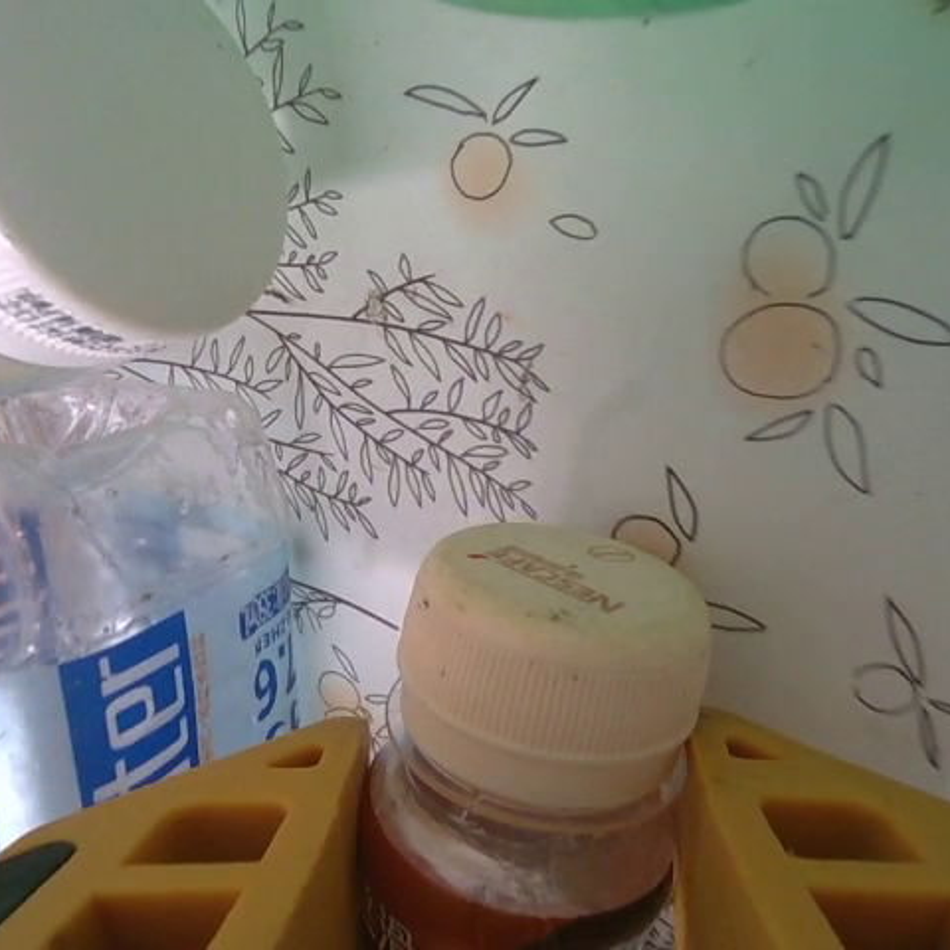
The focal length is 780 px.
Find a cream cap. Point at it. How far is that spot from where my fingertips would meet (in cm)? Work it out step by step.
Where the fingertips would meet: at (521, 757), depth ≈ 9.4 cm
Cream cap: at (551, 654), depth ≈ 7.1 cm
Forward = object depth − fingertip depth = 7.1 − 9.4 = -2.3 cm
Right of the fingertips ≈ 0.3 cm
Down from the fingertips ≈ -1.8 cm
Distance = √(forward² + right² + down²) = √((-2.3)² + 0.3² + (-1.8)²) = 2.9 cm
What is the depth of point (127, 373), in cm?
13.5
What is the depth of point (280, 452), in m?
0.124
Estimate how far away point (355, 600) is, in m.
0.125
